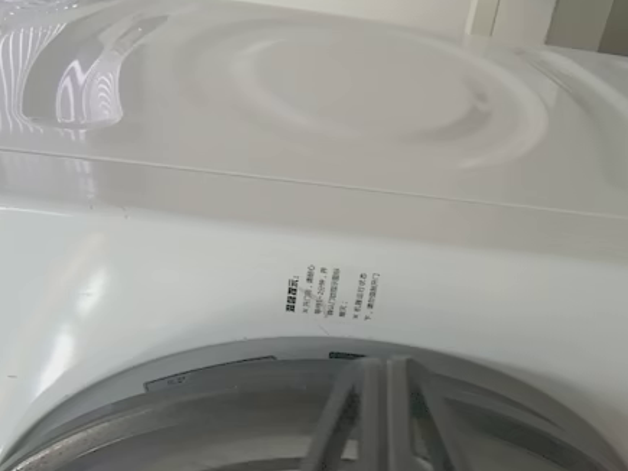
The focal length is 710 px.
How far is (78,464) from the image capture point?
38.6 cm

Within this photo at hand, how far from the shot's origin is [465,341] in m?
0.38

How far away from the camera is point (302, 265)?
36.4 centimetres

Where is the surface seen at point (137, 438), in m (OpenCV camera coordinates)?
(-0.096, 0.110, 0.379)

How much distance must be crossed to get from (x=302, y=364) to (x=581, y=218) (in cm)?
18.3

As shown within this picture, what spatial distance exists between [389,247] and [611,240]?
130 mm

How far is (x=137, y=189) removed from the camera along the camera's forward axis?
38.4cm

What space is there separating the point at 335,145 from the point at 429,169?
63 mm

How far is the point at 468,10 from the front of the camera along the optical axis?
1.25 metres

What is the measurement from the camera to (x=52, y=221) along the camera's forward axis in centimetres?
36.1

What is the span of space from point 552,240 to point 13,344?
0.981ft

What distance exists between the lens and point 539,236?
381mm

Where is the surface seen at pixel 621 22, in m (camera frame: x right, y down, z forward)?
(0.456, -0.315, 1.062)

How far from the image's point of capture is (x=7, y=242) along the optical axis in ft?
1.20

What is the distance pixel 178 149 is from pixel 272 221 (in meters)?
0.10

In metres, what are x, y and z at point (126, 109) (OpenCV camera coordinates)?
(-0.120, -0.079, 0.474)

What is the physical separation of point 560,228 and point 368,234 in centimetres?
11.3

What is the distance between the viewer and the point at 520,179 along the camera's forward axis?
0.44 meters
